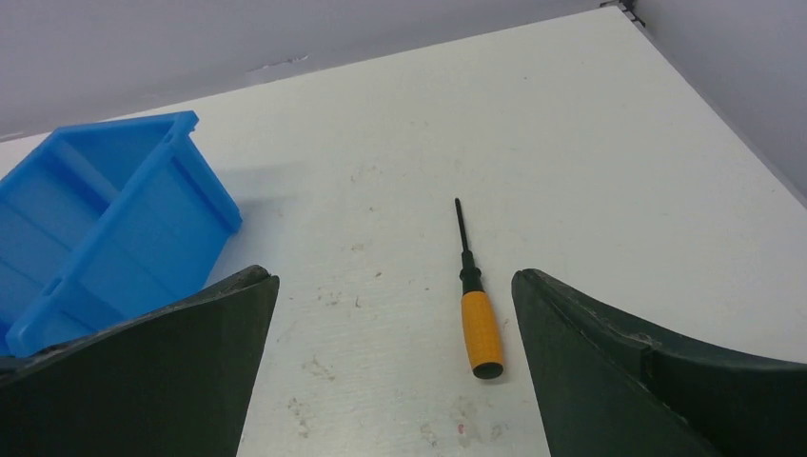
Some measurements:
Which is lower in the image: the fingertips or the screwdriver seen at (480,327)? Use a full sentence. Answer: The screwdriver seen at (480,327) is lower in the image.
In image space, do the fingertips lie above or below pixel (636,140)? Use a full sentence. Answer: In the frame, the fingertips are below pixel (636,140).
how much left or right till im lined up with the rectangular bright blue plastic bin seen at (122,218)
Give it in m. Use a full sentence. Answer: To be in line with the rectangular bright blue plastic bin seen at (122,218), the fingertips should slide 0.182m to the left.
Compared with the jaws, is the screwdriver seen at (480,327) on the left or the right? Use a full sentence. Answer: Measured against the claw, the screwdriver seen at (480,327) lies right.
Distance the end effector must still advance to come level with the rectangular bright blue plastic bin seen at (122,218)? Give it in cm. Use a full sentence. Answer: The forward offset of the rectangular bright blue plastic bin seen at (122,218) from the gripper's fingertips along the tool axis is 9.9cm.
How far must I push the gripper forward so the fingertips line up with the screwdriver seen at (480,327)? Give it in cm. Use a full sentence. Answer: Measured along the approach axis, the fingertips are short of the screwdriver seen at (480,327) by 3.6cm.
